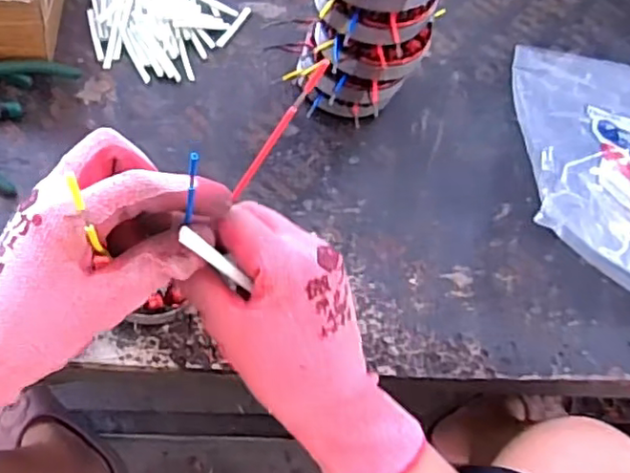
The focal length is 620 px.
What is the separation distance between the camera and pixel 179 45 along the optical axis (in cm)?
54.7

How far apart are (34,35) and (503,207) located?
0.415m

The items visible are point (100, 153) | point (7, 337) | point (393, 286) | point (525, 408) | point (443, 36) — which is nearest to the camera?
point (7, 337)

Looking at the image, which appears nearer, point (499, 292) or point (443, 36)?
point (499, 292)

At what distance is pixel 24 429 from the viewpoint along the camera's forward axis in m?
0.670

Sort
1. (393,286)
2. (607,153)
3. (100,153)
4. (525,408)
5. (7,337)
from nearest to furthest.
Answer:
(7,337), (100,153), (393,286), (607,153), (525,408)

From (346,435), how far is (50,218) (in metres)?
0.163

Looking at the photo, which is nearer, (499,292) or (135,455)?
(499,292)

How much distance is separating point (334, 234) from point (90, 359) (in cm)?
21.5

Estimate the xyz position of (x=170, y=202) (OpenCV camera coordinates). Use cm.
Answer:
(-6.3, -1.5, 26.0)

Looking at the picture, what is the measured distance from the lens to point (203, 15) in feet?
1.873

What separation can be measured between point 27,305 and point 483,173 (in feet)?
1.431

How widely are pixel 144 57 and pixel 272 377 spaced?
0.357 meters

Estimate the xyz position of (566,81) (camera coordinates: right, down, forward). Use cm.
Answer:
(22.4, -14.5, 63.8)

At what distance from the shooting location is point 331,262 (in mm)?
299

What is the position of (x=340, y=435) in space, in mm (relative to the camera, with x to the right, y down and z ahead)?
(8, 89, 291)

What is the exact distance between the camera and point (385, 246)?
52.2 cm

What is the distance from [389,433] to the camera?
30.0 centimetres

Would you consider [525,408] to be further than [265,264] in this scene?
Yes

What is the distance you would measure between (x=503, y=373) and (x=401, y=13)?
0.268 metres

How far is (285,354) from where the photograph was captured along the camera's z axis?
0.938 ft

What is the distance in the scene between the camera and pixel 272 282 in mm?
283

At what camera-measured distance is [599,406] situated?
1.095m
